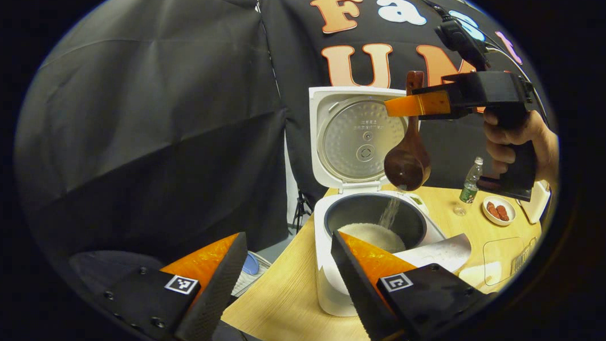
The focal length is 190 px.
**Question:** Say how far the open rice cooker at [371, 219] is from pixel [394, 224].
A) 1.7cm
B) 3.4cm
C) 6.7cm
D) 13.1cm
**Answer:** C

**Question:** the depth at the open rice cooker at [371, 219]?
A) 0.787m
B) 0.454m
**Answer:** B

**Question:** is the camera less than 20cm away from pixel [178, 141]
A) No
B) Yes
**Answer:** A

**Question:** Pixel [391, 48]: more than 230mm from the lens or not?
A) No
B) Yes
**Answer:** B

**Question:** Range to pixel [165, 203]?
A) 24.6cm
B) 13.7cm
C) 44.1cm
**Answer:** C

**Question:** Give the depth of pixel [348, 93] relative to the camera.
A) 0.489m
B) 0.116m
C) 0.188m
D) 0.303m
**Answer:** D

